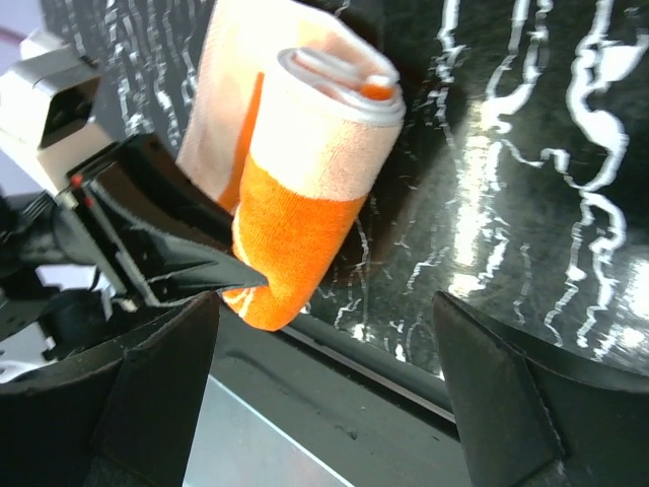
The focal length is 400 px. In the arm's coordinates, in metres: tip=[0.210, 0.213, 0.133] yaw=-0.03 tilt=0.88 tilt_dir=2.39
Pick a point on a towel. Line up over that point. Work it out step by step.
Towel: pixel (296, 122)
Spot straight below the gripper: (463, 230)
Offset right in the picture ≈ -0.060 m
Offset up in the picture ≈ 0.062 m
Picture right, in the arm's axes = (cos(yaw), sin(yaw)) = (cos(-0.03), sin(-0.03)) = (1.000, -0.030)
Picture up, in the arm's axes = (-sin(yaw), cos(yaw)) = (0.030, 1.000)
Move = offset right * picture right + offset up * picture up = -0.060 * (1.000, -0.030) + 0.062 * (0.030, 1.000) = (-0.058, 0.064) m
Goal = tip + move = (0.210, 0.213) + (-0.058, 0.064) = (0.152, 0.277) m
Distance to move = sqrt((-0.058)^2 + 0.064^2) = 0.086 m
Lined up before the move (within 0.02 m)? 0.086 >= 0.02, so no
